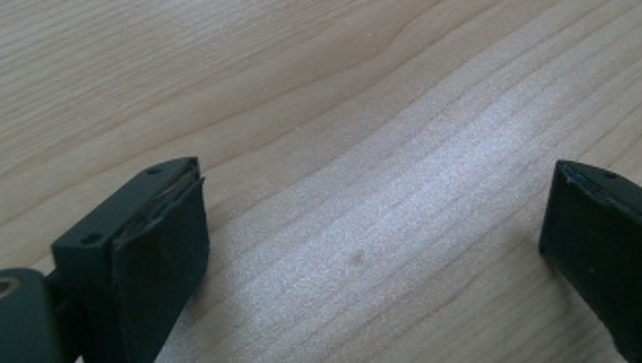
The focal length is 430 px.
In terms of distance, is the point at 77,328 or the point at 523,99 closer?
the point at 77,328

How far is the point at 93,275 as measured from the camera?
0.209ft

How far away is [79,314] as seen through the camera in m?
0.066

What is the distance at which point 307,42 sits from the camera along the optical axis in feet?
0.434

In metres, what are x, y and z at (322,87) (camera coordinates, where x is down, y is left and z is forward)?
(-0.027, -0.001, 0.125)

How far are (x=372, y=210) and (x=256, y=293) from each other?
0.035 m

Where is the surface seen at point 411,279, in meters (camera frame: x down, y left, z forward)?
(0.023, -0.022, 0.100)

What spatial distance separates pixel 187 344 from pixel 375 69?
8.9 centimetres

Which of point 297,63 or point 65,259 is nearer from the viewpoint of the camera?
point 65,259

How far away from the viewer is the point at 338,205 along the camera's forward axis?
4.29 inches

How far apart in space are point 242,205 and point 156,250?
0.037 meters

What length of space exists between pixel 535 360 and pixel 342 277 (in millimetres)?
47

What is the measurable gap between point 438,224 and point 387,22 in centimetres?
6.8

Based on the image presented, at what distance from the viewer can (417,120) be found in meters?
0.119

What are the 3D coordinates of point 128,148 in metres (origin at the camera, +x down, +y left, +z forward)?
(-0.009, 0.052, 0.118)

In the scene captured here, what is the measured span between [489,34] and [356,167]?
0.064m

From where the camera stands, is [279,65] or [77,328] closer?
[77,328]

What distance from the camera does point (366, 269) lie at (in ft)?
0.333

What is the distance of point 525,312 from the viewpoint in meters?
0.096

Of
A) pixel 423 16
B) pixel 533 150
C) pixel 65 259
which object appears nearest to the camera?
pixel 65 259

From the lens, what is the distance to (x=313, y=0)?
0.458 ft

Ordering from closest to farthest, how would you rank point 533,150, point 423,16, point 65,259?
point 65,259 < point 533,150 < point 423,16

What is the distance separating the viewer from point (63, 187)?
0.114 metres
